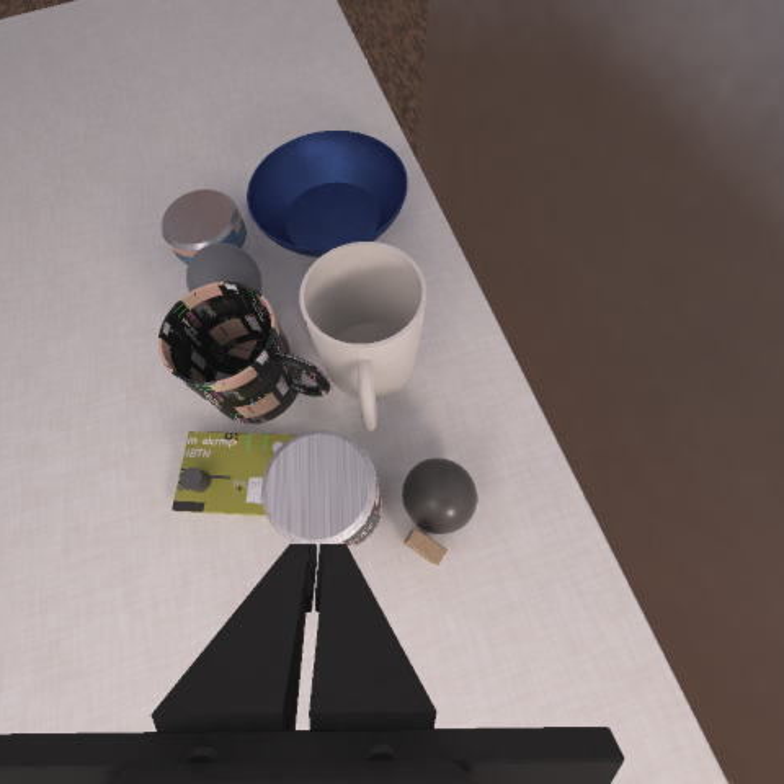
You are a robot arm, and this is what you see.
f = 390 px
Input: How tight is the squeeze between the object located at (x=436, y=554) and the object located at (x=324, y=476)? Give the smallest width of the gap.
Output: 25 millimetres
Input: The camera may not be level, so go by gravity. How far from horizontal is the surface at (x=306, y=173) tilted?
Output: 49°
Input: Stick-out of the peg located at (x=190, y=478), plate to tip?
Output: 19 millimetres
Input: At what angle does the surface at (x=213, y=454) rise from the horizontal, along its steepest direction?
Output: 0°
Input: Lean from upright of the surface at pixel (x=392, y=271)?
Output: 1°
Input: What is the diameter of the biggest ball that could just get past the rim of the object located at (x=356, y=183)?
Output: 162 millimetres
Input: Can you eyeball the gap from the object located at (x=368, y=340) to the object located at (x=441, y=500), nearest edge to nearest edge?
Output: 43 millimetres
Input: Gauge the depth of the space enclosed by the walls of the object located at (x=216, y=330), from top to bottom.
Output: 88 millimetres
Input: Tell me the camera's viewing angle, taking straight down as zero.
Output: 22°
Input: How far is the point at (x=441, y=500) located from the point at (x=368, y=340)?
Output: 173 millimetres
